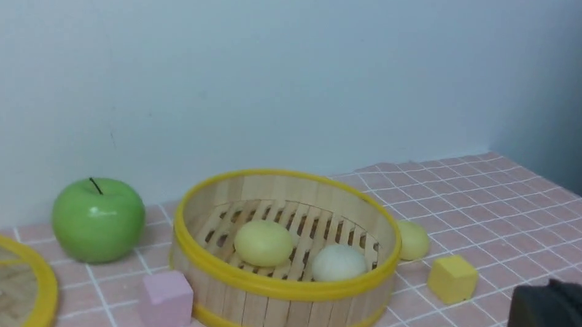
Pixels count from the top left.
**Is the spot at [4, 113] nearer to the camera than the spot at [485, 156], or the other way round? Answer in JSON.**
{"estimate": "spot at [4, 113]"}

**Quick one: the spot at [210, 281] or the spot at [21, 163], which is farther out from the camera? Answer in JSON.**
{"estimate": "spot at [21, 163]"}

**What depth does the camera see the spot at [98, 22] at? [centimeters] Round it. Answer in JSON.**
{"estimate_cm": 51}

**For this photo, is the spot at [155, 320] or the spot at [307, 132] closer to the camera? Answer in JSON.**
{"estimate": "spot at [155, 320]"}

